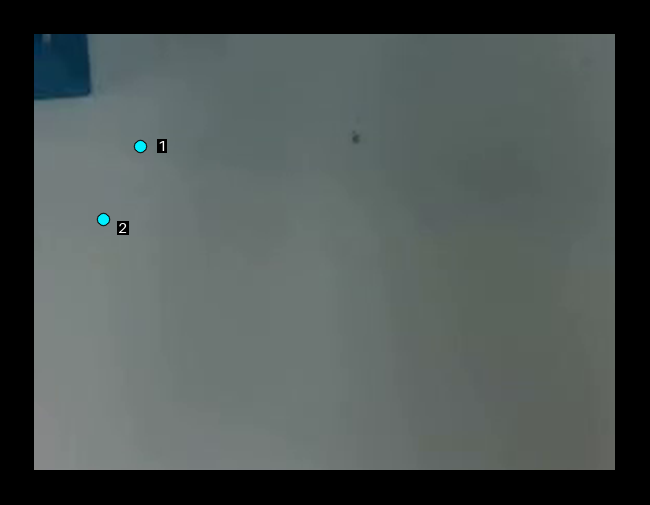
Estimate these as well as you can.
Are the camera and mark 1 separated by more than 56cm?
No.
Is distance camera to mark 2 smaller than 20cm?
No.
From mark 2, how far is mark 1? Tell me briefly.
They're about 2.1cm apart.
